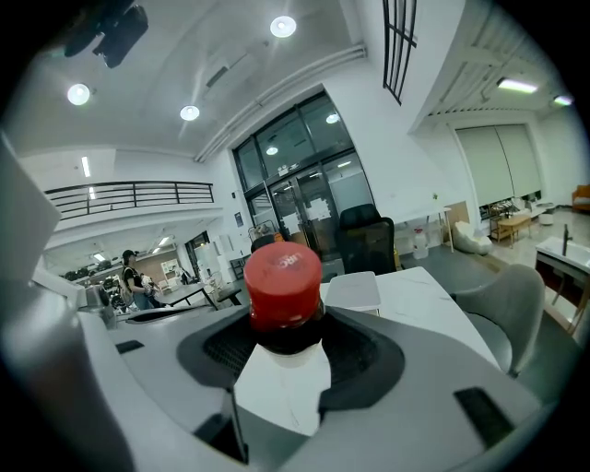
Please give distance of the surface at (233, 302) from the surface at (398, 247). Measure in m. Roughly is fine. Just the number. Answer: 2.8
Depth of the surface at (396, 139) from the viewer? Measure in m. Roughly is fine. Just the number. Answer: 2.1
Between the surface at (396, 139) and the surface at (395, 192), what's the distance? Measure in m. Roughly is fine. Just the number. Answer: 1.1
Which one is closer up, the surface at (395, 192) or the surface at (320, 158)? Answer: surface at (395, 192)
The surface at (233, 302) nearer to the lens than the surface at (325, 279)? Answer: no
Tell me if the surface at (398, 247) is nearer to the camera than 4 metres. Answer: yes
